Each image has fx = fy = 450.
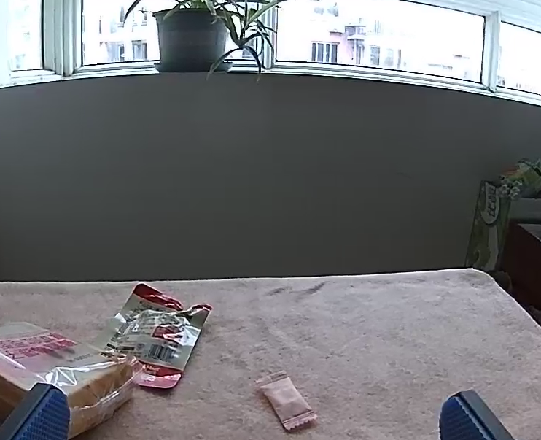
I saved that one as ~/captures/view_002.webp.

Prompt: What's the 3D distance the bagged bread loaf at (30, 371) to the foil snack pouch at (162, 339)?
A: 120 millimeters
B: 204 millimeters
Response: A

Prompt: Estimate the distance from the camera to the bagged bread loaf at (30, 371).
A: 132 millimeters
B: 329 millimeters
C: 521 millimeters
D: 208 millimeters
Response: D

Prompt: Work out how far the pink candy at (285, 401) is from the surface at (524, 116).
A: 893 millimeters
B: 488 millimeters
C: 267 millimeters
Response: A

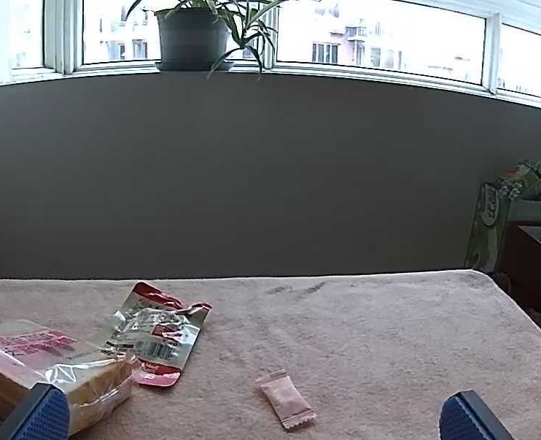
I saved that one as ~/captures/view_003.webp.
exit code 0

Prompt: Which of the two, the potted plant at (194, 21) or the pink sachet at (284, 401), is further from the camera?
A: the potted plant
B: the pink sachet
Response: A

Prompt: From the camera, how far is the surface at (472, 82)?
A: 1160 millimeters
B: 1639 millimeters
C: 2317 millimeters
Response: B

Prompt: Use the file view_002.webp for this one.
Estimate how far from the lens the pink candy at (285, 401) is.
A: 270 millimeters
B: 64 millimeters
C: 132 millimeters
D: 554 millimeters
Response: A

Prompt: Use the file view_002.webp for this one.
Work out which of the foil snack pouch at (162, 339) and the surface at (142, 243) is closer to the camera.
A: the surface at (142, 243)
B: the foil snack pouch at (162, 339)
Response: B

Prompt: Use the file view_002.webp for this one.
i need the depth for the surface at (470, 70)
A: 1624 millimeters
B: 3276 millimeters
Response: A

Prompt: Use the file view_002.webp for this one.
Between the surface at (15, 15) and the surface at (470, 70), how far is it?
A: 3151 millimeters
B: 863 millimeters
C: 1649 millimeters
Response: C

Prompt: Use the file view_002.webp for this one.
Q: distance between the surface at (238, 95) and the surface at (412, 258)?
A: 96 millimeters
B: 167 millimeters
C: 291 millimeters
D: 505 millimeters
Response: D

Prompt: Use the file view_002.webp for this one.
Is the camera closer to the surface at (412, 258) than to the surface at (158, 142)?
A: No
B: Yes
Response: A

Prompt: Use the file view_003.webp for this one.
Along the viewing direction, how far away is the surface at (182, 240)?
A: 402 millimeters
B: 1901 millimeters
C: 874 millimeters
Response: C

